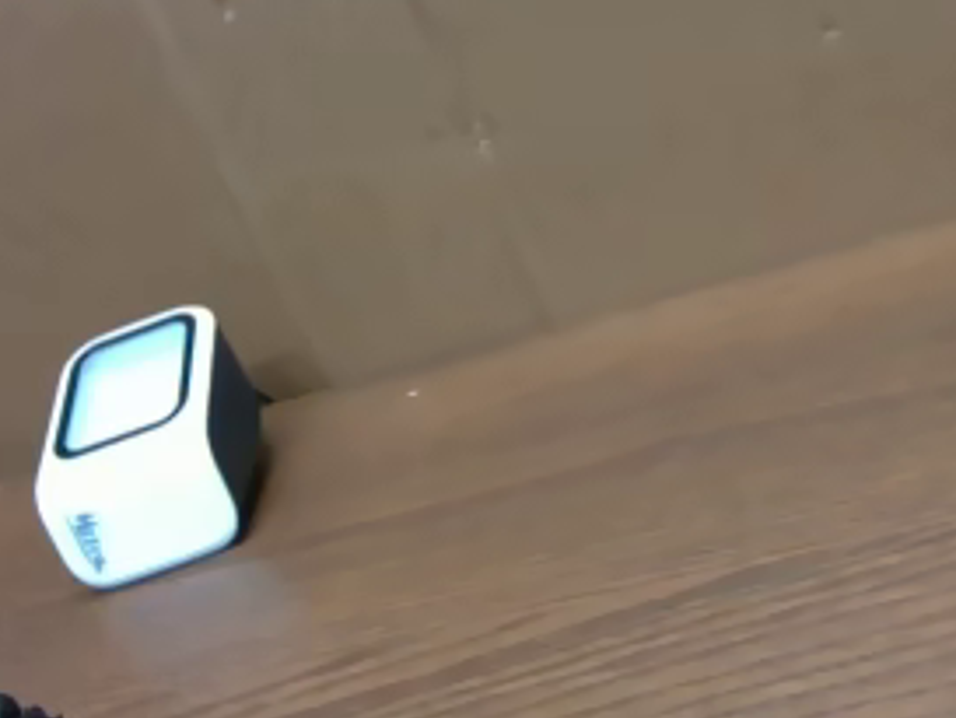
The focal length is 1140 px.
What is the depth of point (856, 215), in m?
0.622
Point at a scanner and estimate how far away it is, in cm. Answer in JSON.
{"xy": [148, 446], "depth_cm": 54.0}
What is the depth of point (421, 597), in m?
0.465
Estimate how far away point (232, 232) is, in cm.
66.2
